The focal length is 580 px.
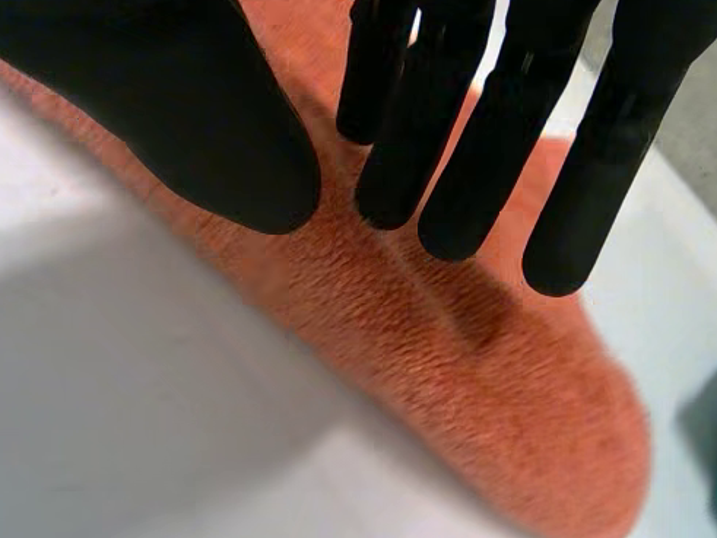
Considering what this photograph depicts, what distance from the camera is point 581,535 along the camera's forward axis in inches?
6.65

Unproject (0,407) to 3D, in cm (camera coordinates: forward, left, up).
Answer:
(11.4, 7.0, -2.7)

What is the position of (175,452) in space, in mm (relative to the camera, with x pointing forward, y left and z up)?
(127, 40, -41)

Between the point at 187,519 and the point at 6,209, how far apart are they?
81mm

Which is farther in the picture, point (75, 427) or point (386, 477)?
point (386, 477)

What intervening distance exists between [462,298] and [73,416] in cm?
10.5

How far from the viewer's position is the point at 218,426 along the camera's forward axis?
13.6cm

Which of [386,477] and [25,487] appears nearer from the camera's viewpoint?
[25,487]

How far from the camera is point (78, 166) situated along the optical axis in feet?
0.488

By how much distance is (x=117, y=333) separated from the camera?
134 mm

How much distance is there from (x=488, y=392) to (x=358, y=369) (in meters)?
0.037

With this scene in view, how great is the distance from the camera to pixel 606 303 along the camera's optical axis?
0.286m

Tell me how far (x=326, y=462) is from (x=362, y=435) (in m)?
0.014

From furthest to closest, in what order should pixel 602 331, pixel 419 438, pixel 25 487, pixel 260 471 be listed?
pixel 602 331, pixel 419 438, pixel 260 471, pixel 25 487

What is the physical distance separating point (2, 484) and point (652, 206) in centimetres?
44.4

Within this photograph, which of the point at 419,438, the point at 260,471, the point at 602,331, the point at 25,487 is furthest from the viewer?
the point at 602,331

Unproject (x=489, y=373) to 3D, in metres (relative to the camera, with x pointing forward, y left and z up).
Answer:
(0.161, -0.037, -0.030)

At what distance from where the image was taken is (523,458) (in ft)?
0.522

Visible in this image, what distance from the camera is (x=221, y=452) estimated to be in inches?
5.24

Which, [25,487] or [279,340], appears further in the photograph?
[279,340]

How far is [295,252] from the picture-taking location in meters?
0.152

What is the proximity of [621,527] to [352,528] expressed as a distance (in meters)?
0.091

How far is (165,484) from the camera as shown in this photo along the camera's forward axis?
4.84 inches
